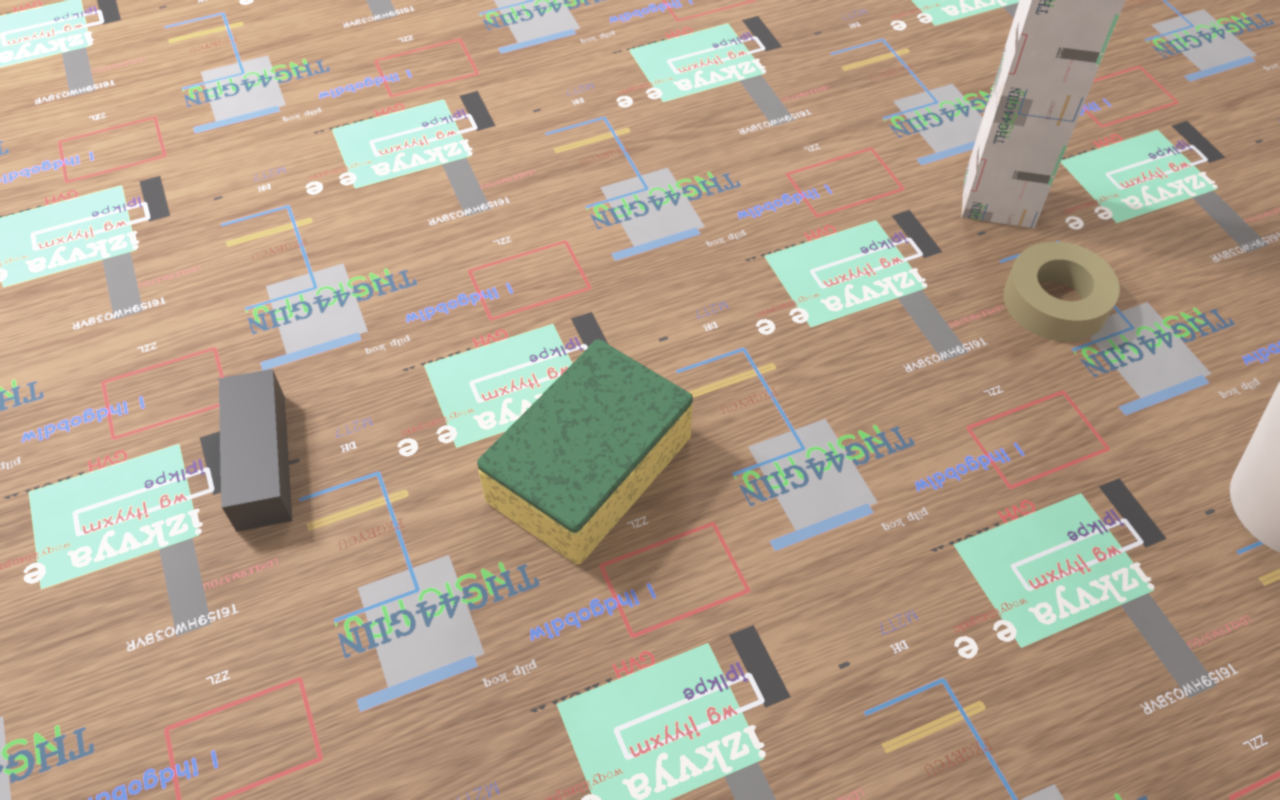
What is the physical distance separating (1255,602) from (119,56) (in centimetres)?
78.5

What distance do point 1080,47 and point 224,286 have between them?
496mm

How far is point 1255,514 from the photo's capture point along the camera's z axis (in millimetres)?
564

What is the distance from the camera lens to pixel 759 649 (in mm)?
539

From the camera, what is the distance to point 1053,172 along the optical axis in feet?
2.17

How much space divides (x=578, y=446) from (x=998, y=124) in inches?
12.01

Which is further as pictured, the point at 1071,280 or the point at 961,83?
the point at 961,83

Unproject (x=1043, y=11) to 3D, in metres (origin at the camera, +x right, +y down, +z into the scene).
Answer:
(0.206, -0.199, 0.581)

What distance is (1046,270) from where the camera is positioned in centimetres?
66.5

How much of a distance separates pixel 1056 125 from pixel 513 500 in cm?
36.6

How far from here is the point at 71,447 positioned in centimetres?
60.6

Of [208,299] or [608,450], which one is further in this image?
[208,299]

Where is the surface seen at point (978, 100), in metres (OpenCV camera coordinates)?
(0.229, -0.203, 0.768)

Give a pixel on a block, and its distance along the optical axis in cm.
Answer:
[254,451], 57.4 cm

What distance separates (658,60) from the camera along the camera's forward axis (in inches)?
31.22

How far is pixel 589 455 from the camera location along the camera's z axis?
55.7 centimetres

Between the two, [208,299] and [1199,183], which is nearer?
[208,299]

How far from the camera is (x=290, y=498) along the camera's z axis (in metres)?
0.58
